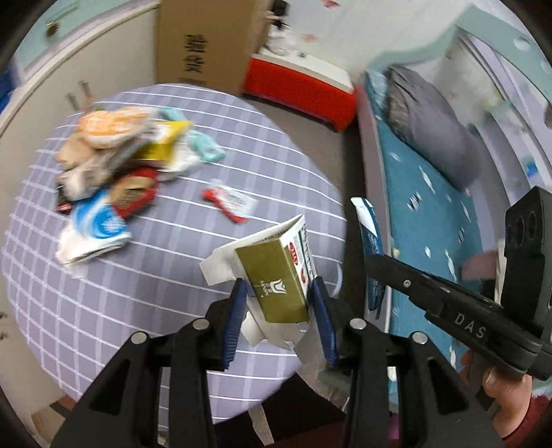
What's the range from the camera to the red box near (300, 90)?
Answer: The depth is 45.2 inches.
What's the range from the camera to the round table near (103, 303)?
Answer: The depth is 7.0 inches.
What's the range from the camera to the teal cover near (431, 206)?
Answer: The depth is 35.9 inches.
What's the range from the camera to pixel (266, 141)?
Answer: The depth is 12.6 inches.
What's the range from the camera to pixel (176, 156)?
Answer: The depth is 9.0 inches.
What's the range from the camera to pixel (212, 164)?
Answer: The depth is 11.0 inches.
